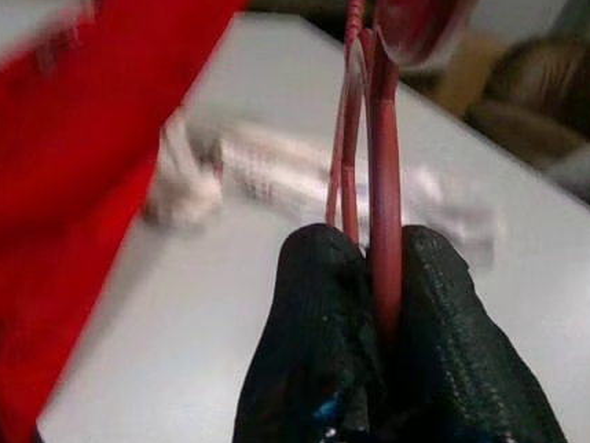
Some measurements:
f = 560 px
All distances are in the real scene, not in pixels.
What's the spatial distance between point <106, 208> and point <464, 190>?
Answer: 330 millimetres
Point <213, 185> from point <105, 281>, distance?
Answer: 152 millimetres
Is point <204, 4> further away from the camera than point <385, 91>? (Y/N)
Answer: Y
